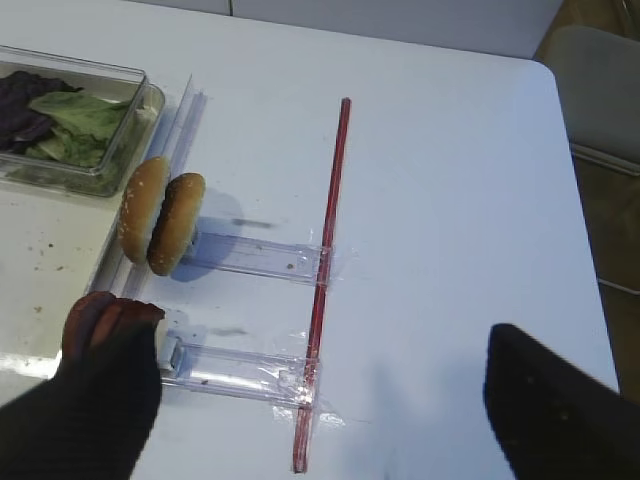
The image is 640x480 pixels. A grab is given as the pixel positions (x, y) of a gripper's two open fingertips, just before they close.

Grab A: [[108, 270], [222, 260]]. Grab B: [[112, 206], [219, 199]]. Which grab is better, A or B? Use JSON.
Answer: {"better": "B", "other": "misses"}

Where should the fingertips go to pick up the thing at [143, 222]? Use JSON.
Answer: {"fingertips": [[116, 203], [213, 217]]}

